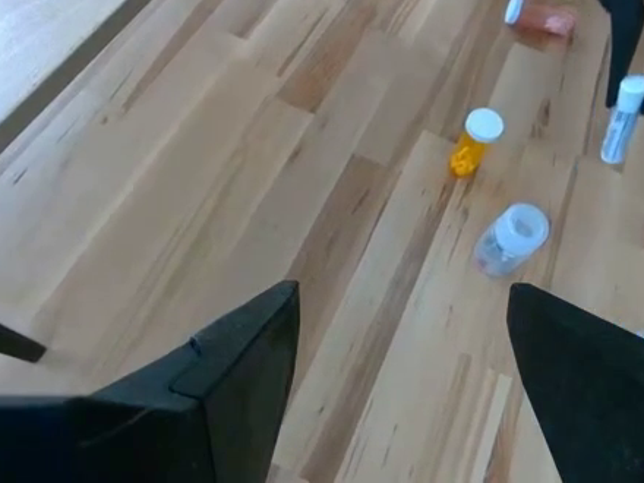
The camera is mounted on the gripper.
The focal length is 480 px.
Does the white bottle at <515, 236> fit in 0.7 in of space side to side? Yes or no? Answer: no
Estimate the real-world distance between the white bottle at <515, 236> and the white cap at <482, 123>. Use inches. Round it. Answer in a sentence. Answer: The straight-line distance between the white bottle at <515, 236> and the white cap at <482, 123> is 3 in.
